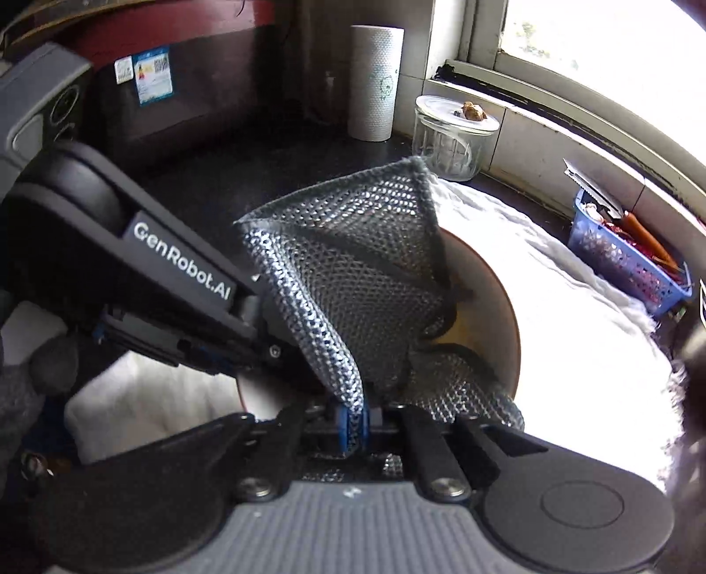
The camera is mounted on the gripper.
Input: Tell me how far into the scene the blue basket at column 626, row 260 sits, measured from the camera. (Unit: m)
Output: 0.240 m
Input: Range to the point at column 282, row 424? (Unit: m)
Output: 0.081 m
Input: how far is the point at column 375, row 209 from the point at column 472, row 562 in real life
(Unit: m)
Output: 0.094 m
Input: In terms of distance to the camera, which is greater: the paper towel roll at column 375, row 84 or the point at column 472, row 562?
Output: The paper towel roll at column 375, row 84
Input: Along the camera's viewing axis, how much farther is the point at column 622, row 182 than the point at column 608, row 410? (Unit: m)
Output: 0.089 m
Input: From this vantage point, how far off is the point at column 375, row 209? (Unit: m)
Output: 0.099 m
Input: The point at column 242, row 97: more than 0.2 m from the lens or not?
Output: Yes
